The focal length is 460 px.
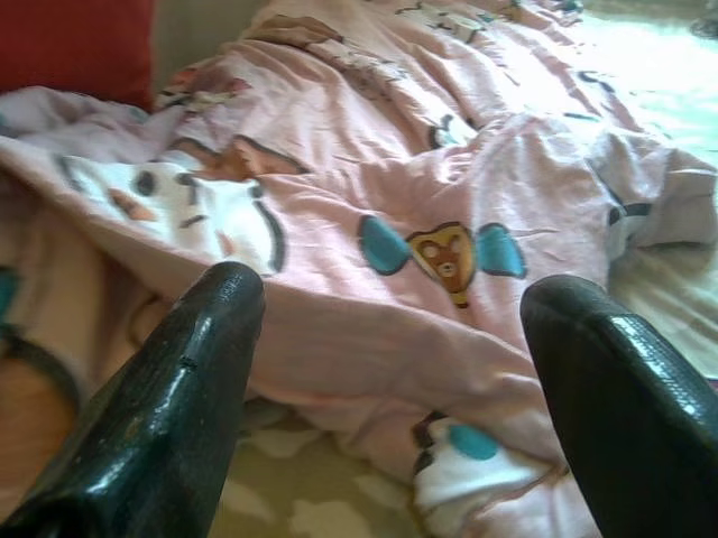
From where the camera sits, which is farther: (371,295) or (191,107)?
(191,107)

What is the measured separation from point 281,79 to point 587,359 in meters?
0.60

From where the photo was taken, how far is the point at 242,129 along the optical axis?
0.47m

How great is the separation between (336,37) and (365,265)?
1.791ft

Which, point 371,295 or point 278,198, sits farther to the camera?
point 278,198

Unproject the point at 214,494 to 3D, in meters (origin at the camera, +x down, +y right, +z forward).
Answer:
(0.038, -0.024, 0.074)

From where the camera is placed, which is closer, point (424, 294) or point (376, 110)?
point (424, 294)

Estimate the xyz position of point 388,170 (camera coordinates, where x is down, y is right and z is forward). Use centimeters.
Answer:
(-8.3, 2.4, 39.0)

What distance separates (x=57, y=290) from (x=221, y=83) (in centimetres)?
43.7

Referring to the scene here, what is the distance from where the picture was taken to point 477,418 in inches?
9.45

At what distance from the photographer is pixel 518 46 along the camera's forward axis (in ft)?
2.67

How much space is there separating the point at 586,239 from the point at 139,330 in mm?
291

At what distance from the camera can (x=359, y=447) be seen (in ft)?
0.82

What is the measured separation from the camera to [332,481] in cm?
24.7

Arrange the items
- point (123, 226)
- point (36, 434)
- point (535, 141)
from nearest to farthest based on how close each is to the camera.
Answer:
point (36, 434) < point (123, 226) < point (535, 141)

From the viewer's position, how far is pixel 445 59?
68.7 cm

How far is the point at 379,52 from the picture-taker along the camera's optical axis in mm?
695

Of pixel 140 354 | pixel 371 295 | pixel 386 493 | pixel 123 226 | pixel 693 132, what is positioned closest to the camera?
pixel 140 354

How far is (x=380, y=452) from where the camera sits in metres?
0.24

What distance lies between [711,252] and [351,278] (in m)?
0.38

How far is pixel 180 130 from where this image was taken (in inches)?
19.07

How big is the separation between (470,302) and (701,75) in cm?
87.5

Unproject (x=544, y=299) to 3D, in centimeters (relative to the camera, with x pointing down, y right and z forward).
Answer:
(0.7, 3.8, 9.2)
